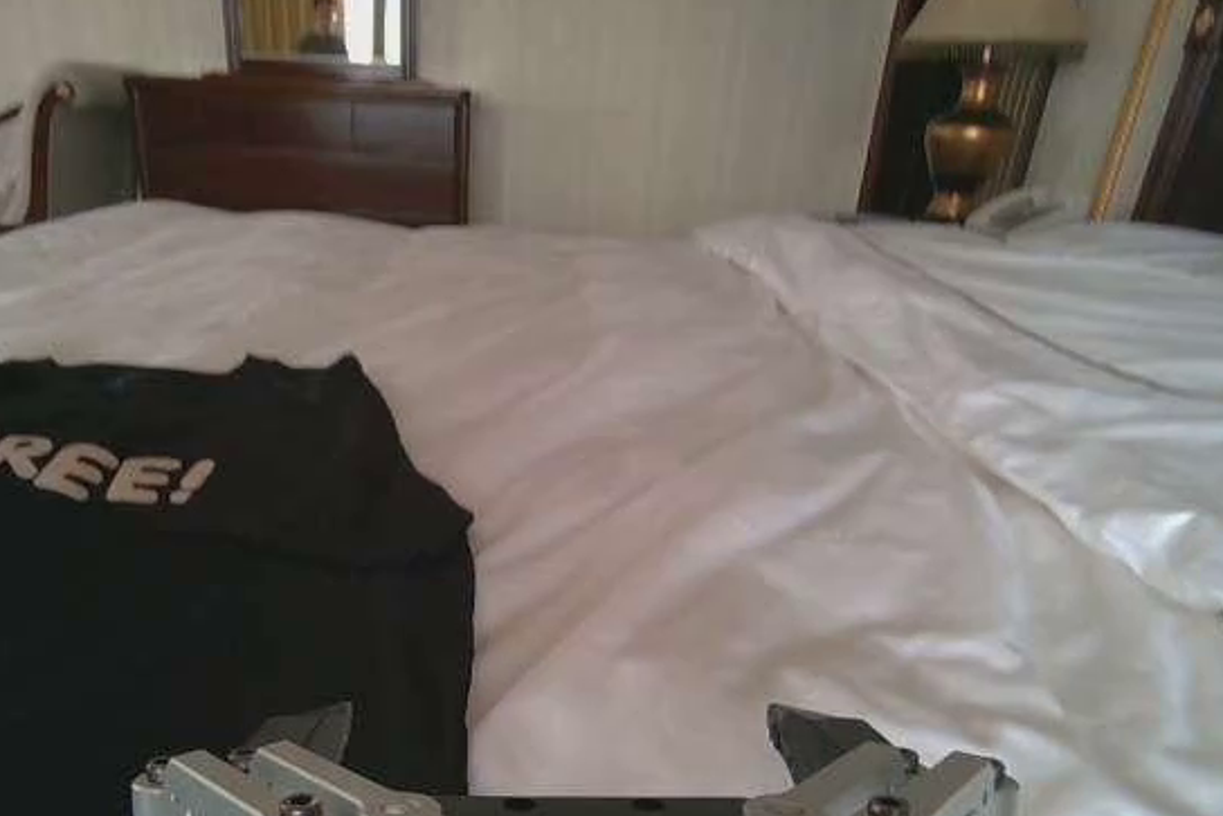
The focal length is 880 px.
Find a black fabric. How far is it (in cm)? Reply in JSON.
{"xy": [32, 635], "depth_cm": 40.5}
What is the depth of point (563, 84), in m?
3.39
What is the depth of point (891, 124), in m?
3.34
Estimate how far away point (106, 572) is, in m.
0.46
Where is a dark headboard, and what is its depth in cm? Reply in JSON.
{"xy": [378, 151], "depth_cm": 304.1}
